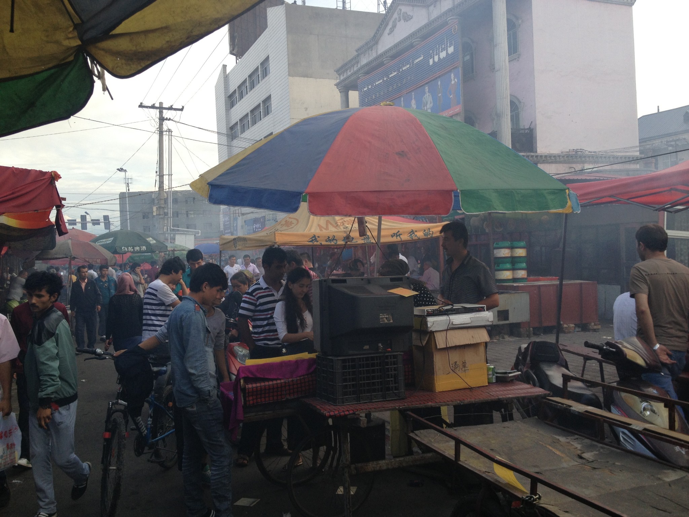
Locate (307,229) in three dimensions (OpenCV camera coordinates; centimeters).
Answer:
(-79, -61, 1102)

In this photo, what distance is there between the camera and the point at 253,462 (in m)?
5.51

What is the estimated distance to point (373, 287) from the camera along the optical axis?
3.81 metres

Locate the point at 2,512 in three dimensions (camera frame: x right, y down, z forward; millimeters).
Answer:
(-2973, 2208, 4504)

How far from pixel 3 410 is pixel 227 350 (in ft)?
7.03

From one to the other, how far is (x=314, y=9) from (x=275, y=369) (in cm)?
3528

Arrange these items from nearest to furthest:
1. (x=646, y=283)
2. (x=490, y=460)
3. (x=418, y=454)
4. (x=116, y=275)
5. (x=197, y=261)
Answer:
(x=490, y=460)
(x=418, y=454)
(x=646, y=283)
(x=197, y=261)
(x=116, y=275)

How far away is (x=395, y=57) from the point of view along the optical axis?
22.4m

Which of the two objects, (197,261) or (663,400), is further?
(197,261)

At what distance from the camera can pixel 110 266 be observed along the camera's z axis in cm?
2156

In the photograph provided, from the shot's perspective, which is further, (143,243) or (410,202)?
(143,243)

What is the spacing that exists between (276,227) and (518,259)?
6.05 metres

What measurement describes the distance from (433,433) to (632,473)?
4.01ft

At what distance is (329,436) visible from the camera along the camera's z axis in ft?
14.3

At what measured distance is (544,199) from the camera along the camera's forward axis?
4172 mm

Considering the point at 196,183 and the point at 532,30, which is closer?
the point at 196,183

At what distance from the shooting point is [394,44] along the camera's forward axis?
21766 mm

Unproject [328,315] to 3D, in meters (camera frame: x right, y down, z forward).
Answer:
(-0.12, 0.41, 3.71)

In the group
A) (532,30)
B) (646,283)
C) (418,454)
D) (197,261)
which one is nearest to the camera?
(418,454)

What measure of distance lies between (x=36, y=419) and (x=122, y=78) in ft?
10.1

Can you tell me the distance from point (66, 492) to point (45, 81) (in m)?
4.07

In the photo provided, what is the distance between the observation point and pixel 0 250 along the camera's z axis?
8.50 meters

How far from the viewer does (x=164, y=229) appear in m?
33.9
